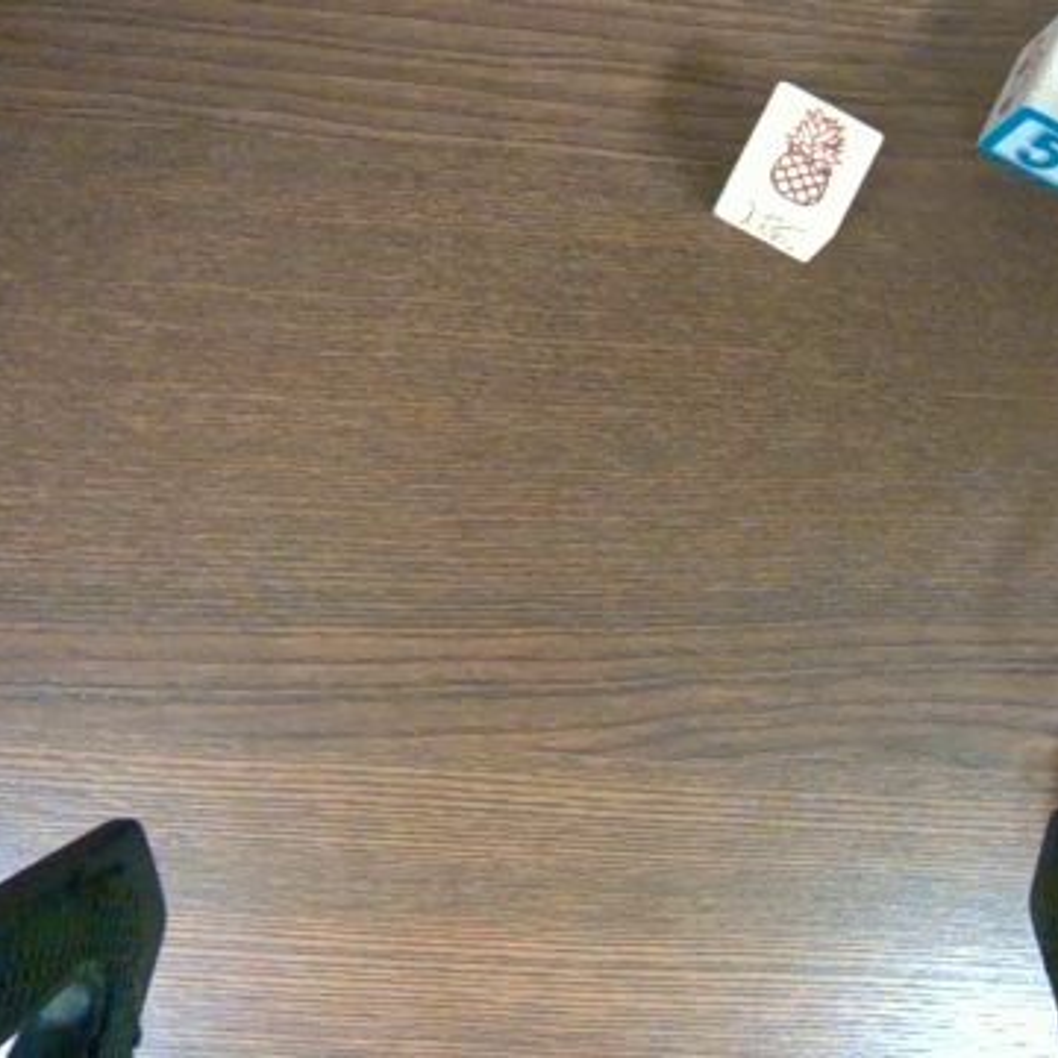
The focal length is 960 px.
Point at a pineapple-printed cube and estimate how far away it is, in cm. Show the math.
Pixel: (809, 157)
Endpoints: (745, 147), (850, 199)
Span in the image = √((850 − 745)² + (199 − 147)²) = 117 px
Actual span ≈ 3.0 cm
Depth = focal length × actual span ÷ span in the image = 960 × 3.0 ÷ 117 = 24.6 cm
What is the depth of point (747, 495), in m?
0.27
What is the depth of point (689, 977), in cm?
27.5
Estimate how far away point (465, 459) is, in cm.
27.1
